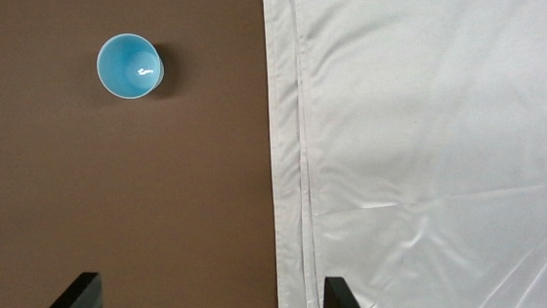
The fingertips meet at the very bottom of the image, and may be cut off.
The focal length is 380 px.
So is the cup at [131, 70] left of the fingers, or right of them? left
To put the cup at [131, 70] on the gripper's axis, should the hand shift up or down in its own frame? up
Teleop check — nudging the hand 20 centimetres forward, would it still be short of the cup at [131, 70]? yes
